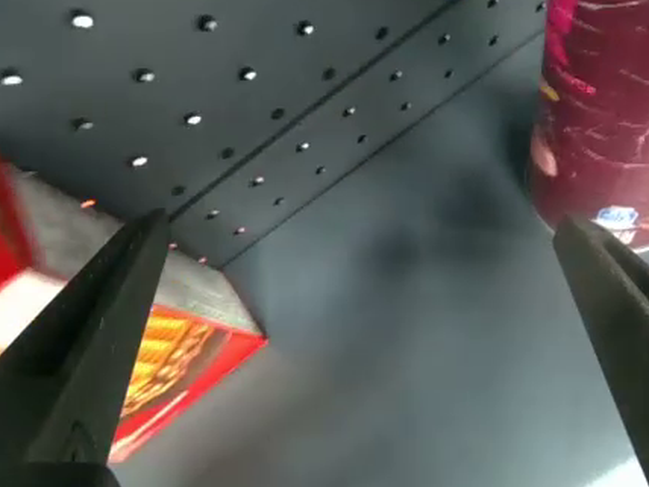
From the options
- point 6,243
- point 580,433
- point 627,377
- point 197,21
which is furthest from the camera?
point 580,433

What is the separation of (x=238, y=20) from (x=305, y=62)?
0.108 ft

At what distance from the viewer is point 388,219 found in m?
0.23

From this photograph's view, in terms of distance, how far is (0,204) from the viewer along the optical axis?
0.406 ft

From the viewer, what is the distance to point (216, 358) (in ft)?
0.69

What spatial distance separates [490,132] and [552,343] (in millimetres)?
97

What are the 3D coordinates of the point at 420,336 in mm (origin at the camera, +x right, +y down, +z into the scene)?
(41, 39, 212)

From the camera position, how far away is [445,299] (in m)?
0.21

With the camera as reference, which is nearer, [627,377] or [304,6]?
[627,377]

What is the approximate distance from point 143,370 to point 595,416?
0.548 feet

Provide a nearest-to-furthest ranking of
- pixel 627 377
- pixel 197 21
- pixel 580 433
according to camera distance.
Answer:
pixel 627 377
pixel 197 21
pixel 580 433

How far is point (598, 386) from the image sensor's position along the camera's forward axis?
184 mm

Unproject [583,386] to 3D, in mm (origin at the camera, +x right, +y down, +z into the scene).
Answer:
(98, 54, 186)

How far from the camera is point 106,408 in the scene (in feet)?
0.29

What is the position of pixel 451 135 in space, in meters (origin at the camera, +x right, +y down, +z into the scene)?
(0.059, -0.050, 0.234)

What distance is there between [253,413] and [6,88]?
0.16m

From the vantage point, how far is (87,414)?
8.1cm

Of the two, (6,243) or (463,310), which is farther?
(463,310)

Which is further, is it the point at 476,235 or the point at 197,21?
the point at 476,235

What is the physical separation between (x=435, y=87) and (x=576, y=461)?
164 millimetres

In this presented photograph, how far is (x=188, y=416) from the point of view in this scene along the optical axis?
23.4cm

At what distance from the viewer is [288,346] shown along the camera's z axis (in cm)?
23.0
